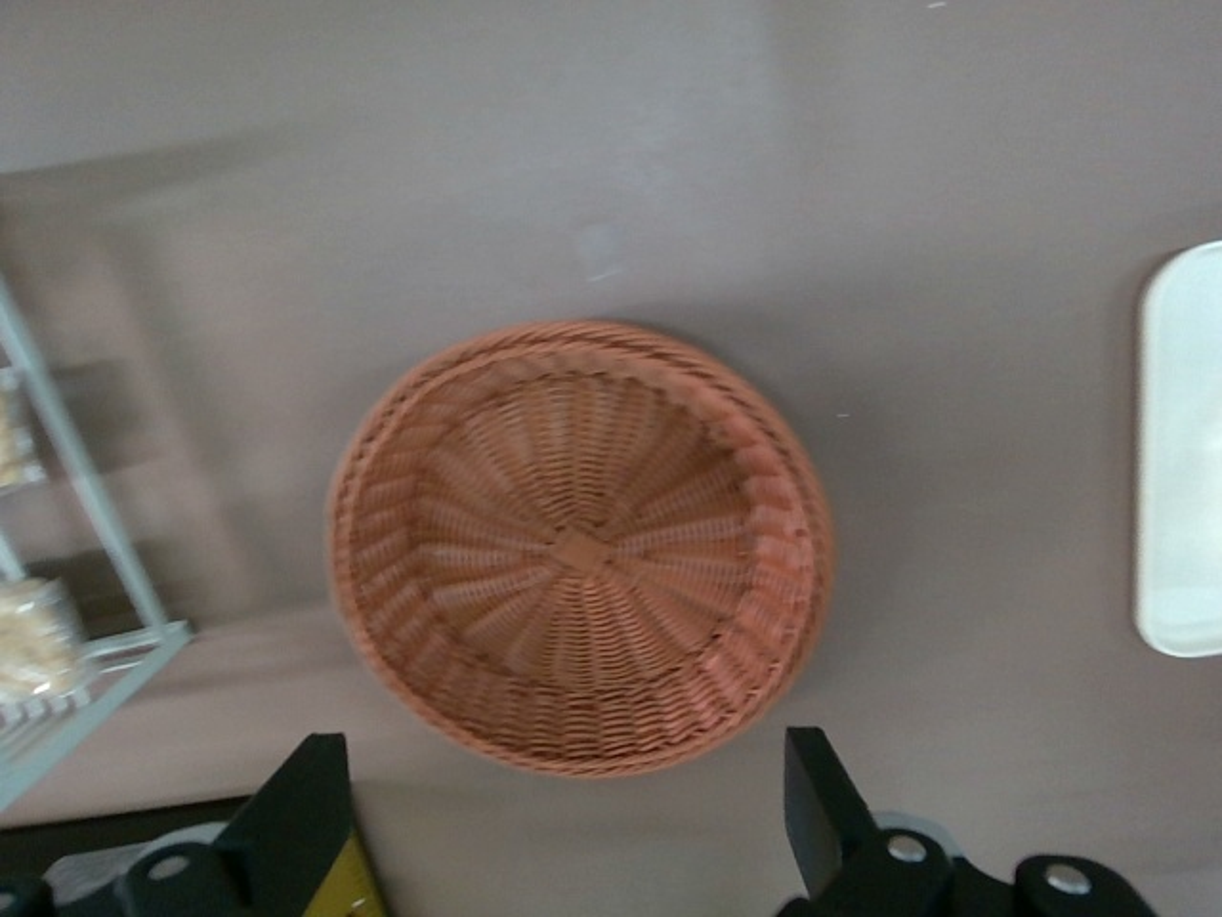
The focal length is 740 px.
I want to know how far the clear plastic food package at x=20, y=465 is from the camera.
0.459 m
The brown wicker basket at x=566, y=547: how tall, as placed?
0.058 m
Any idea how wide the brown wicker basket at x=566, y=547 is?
0.290 m
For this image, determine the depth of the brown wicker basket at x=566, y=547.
0.472 m
